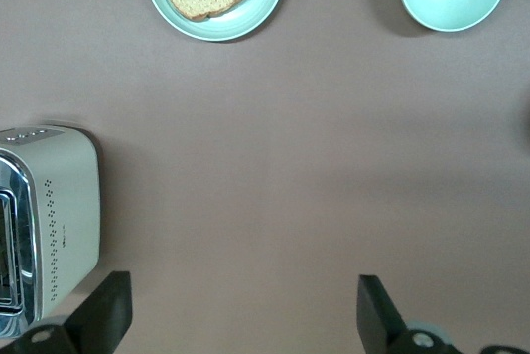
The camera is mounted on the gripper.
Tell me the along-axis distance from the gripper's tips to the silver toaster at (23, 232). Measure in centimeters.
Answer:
approx. 28.6 cm
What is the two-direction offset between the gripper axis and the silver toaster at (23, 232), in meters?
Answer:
left by 0.284 m, down by 0.061 m
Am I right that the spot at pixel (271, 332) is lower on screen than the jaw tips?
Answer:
yes
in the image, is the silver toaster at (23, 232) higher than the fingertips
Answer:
yes
